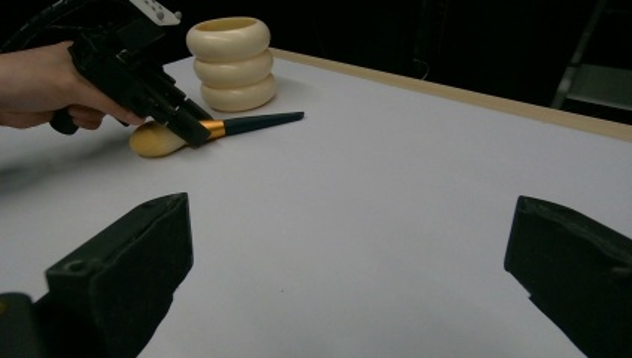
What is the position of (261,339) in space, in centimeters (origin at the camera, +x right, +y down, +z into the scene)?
(-3.0, 9.1, 18.4)

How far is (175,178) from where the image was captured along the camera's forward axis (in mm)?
314

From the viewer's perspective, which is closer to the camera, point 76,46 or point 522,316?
point 522,316

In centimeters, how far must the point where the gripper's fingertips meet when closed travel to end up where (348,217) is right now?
14.7

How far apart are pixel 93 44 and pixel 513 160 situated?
38.9 centimetres

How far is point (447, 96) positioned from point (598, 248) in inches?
15.38

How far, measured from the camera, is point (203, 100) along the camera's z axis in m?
0.46

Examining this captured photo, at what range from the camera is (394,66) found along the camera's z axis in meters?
1.59

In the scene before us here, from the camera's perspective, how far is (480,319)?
18.3cm

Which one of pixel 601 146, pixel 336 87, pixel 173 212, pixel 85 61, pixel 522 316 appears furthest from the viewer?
pixel 336 87

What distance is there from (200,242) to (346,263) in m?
0.11

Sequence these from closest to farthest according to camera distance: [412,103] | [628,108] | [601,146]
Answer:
[601,146] → [412,103] → [628,108]

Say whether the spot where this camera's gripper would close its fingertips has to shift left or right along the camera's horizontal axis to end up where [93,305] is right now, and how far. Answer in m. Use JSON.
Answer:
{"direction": "left", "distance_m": 0.047}

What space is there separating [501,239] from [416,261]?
66 millimetres

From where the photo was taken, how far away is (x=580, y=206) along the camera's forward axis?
247 mm

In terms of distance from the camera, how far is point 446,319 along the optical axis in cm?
18.5

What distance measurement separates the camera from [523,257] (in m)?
0.08

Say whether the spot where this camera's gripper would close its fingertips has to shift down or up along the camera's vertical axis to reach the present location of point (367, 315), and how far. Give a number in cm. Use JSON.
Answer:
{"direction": "down", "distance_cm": 7.2}

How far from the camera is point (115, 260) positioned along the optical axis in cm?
6.0

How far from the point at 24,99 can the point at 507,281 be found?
1.315 feet

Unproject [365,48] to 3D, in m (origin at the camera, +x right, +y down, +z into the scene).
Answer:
(0.255, -0.652, 1.602)

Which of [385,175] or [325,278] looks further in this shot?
[385,175]

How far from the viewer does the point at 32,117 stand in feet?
0.98

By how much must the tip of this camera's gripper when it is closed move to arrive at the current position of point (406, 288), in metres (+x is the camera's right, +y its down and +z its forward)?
(0.049, 0.060, 0.091)

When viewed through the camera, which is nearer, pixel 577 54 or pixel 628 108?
pixel 577 54

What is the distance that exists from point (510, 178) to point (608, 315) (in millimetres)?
246

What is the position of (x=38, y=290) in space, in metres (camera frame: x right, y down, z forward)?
(-0.190, 0.076, 0.221)
